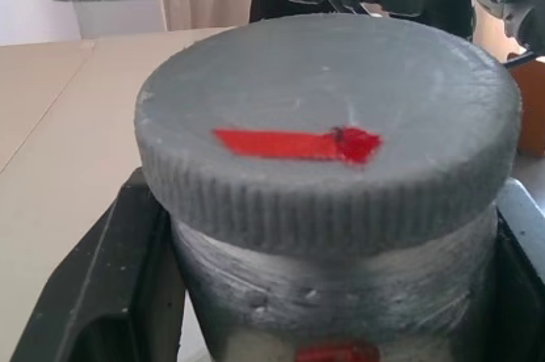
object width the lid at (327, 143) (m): 0.044
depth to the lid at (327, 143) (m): 0.058
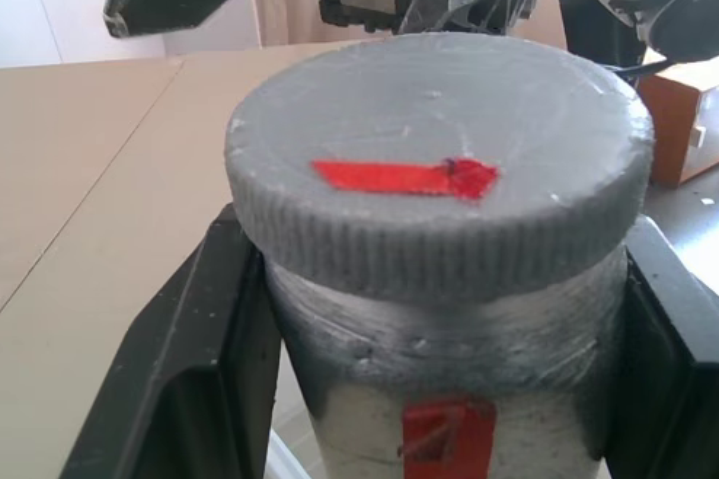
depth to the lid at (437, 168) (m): 0.059
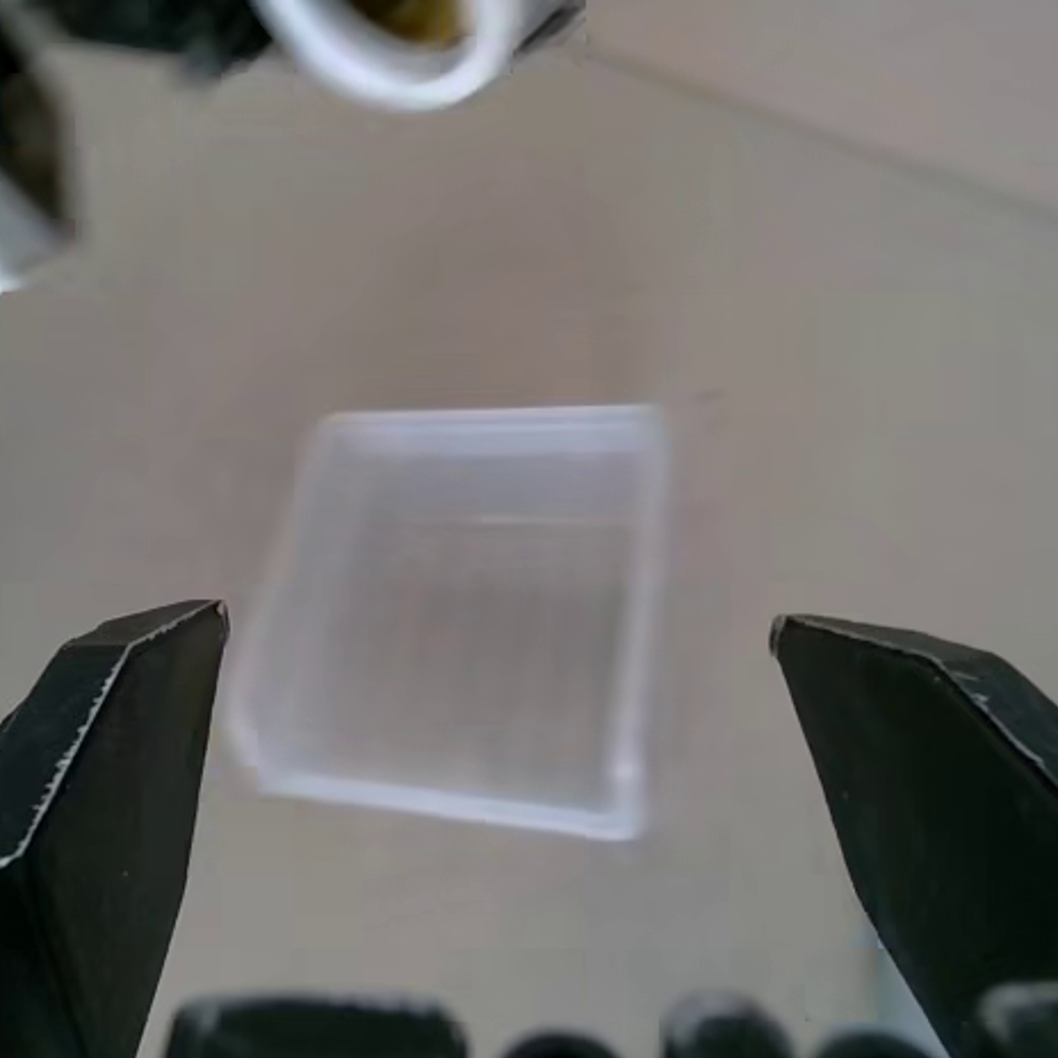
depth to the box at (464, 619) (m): 0.287
